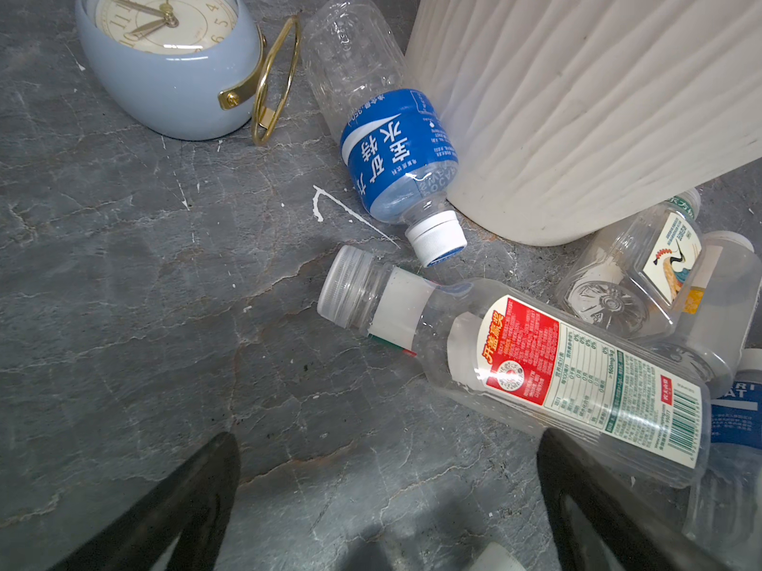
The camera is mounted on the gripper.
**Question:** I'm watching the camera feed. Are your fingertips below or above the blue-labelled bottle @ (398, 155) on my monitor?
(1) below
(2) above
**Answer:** (1)

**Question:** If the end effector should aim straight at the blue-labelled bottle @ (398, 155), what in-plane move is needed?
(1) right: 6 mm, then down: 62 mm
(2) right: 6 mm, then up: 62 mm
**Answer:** (2)

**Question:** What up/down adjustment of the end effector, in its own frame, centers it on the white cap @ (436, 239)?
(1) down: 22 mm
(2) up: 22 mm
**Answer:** (2)

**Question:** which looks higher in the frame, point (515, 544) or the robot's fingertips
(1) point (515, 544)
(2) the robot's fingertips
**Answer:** (2)

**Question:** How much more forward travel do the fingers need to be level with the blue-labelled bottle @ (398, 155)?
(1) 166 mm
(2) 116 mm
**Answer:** (2)

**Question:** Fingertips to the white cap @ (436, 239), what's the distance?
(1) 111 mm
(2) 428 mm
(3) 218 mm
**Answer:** (1)

